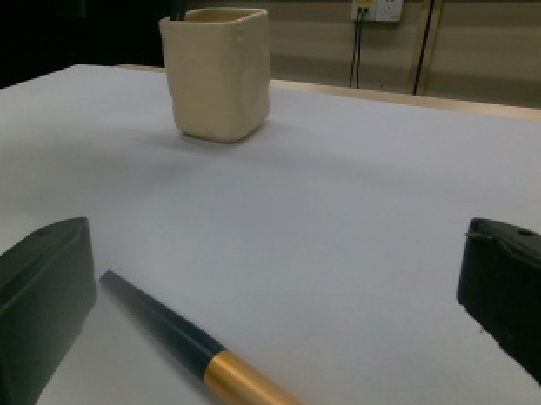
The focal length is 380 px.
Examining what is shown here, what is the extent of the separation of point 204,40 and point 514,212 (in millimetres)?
262

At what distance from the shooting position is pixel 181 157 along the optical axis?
0.34 m

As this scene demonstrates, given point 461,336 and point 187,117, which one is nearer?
point 461,336

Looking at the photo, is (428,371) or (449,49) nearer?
(428,371)

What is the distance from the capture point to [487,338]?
18.0 centimetres

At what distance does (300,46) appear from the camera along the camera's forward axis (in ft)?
5.04

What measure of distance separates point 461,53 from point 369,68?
12.14 inches

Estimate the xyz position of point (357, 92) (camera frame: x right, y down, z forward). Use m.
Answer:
(0.121, -0.154, 0.544)

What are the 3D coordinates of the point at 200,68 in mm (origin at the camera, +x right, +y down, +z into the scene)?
(-61, -116, 323)

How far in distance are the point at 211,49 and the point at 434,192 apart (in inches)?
8.16

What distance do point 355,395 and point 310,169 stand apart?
0.632 feet

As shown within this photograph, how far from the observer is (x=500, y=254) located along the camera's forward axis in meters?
0.08

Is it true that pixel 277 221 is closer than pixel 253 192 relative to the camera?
Yes

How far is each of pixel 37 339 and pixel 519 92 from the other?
1.61m

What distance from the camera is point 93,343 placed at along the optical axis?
0.18 m

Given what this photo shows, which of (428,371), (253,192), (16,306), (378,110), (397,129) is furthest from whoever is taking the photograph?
(378,110)

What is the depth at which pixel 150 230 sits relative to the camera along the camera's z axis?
0.829ft

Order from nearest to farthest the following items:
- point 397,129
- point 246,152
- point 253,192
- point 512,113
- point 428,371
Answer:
1. point 428,371
2. point 253,192
3. point 246,152
4. point 397,129
5. point 512,113

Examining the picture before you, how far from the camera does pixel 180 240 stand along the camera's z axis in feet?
0.80

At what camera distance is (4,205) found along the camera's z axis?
28.0 centimetres

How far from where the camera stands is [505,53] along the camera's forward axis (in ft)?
4.26

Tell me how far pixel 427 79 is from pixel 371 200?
133.7 cm

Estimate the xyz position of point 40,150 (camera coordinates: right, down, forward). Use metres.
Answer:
(-0.231, -0.053, 0.363)
